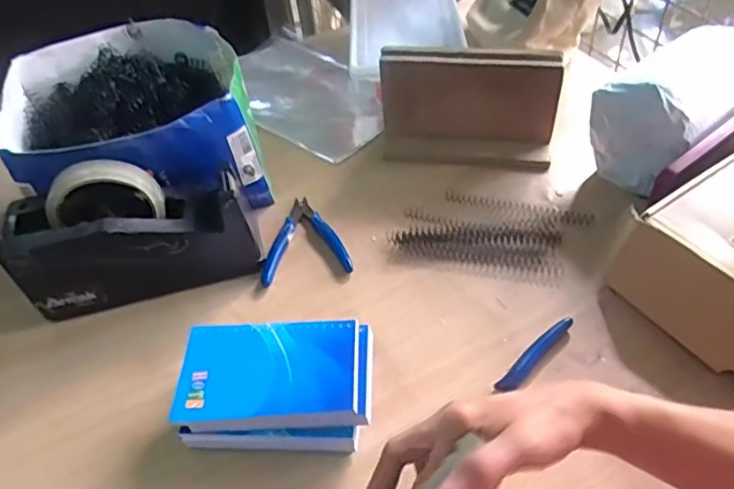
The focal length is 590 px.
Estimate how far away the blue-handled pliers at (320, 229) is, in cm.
61.8
